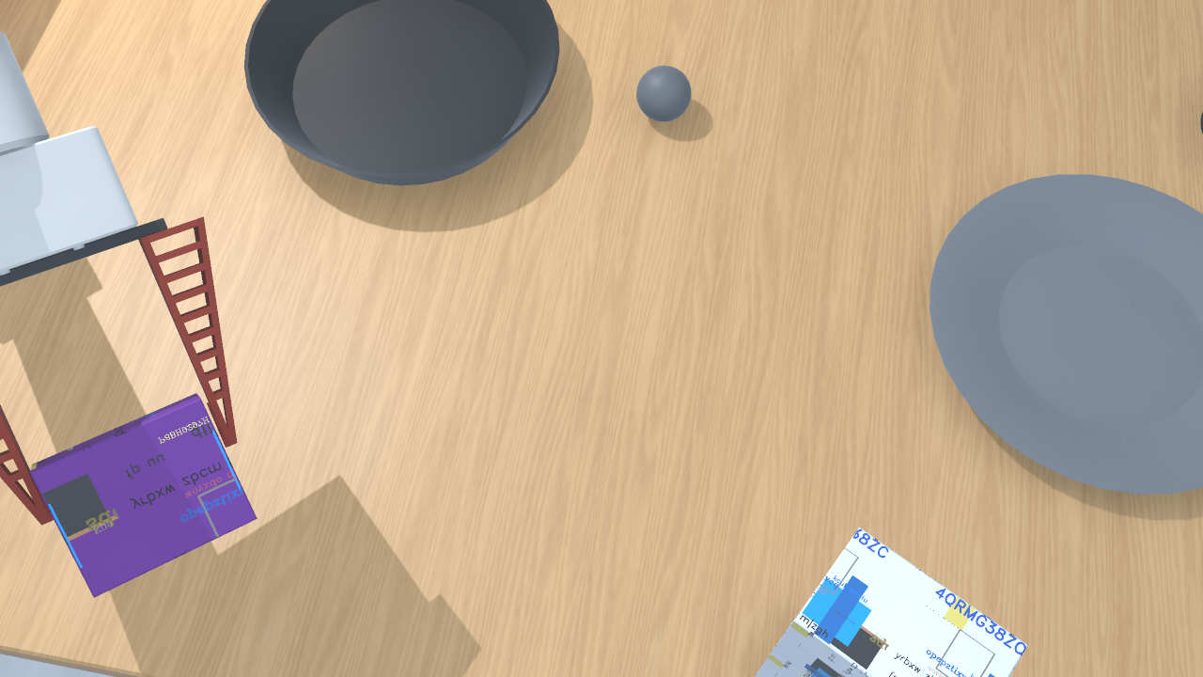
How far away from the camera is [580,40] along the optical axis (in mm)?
928

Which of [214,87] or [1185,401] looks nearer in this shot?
[1185,401]

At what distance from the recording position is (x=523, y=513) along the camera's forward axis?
74.3cm

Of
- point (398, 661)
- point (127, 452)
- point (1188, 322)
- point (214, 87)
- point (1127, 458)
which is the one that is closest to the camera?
point (127, 452)

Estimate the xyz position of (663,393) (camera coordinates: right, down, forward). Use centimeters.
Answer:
(4.3, 3.8, 78.4)

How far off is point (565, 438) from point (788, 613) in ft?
0.609

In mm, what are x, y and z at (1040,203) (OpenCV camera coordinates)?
(328, -101, 844)

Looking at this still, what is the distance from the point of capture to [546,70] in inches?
34.22

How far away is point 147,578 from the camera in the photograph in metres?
0.720

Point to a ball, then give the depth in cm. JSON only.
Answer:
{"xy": [663, 93], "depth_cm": 85.6}

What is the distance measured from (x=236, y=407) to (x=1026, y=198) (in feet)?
1.943

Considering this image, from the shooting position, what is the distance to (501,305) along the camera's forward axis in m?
0.814

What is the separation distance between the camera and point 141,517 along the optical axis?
1.825ft

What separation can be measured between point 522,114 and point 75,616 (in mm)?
471

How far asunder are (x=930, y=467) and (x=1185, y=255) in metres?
0.263

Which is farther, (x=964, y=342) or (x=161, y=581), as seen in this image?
(x=964, y=342)

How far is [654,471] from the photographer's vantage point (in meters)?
0.758

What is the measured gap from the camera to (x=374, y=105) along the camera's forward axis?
0.890 metres
